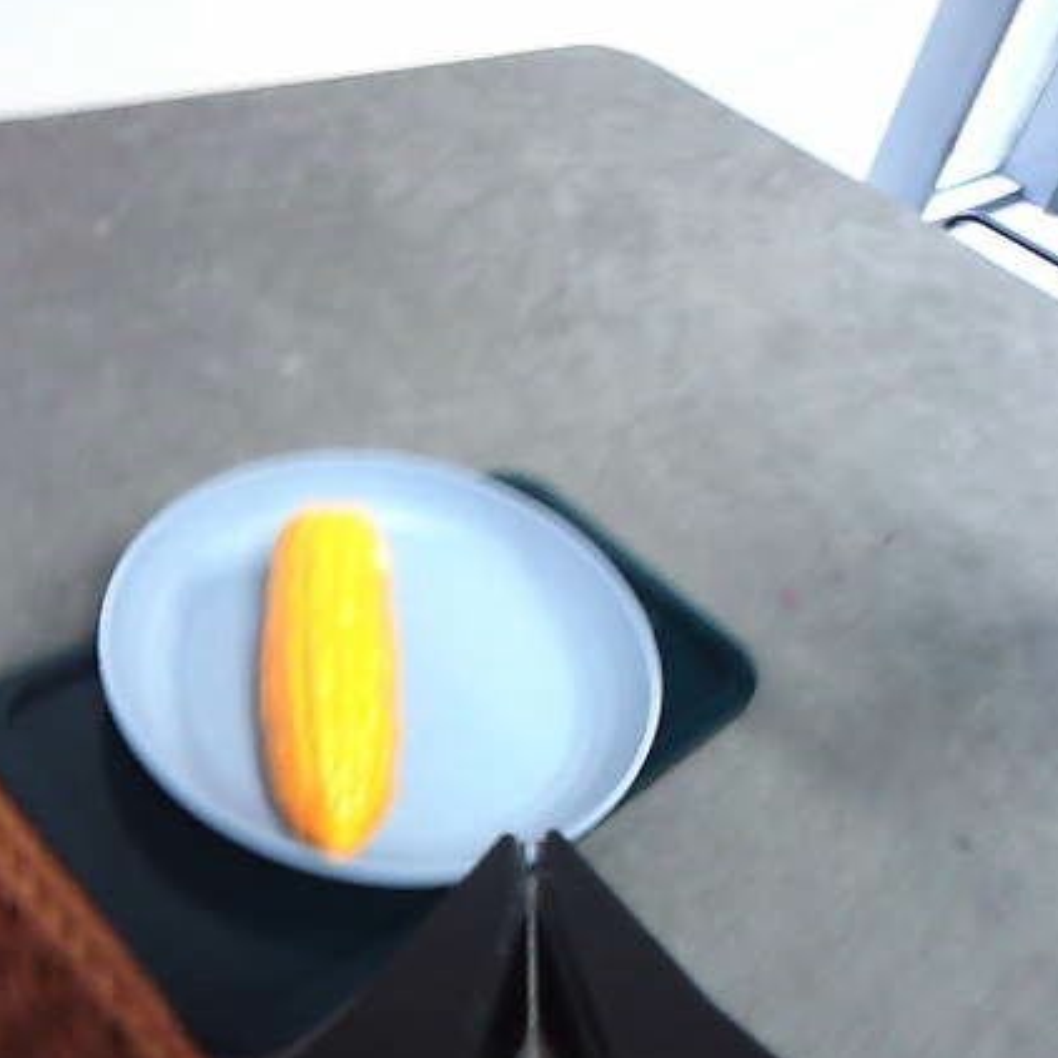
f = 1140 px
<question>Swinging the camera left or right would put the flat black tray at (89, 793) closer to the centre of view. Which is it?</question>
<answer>left</answer>
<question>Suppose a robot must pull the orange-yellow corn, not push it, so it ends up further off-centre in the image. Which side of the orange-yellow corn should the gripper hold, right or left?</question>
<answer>left</answer>
